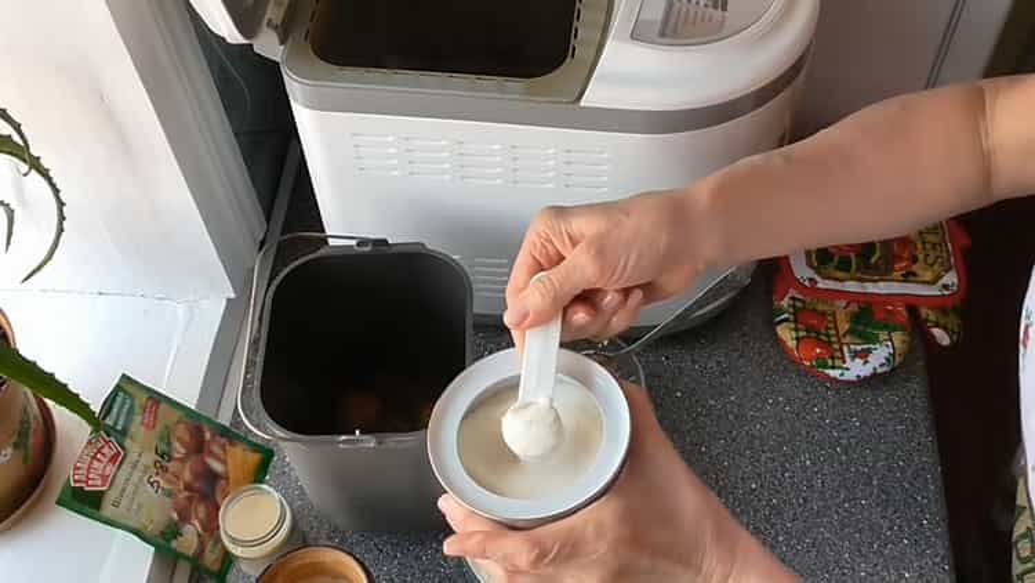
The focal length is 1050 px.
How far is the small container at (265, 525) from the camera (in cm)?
72.7
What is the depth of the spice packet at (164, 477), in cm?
72.8
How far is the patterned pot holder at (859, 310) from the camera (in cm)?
84.0
